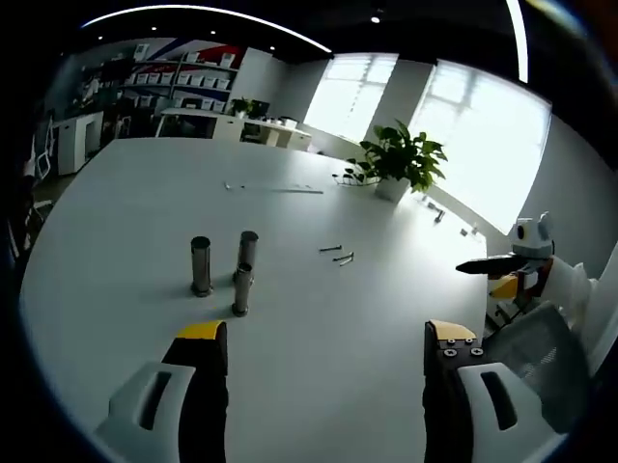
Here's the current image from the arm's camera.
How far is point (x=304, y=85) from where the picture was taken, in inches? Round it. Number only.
151
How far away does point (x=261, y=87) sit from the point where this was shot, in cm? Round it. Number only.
412
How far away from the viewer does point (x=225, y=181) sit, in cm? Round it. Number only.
44
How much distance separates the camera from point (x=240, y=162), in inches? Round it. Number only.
24
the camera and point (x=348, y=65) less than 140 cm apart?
Nope
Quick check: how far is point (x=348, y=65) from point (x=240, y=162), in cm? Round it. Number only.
395
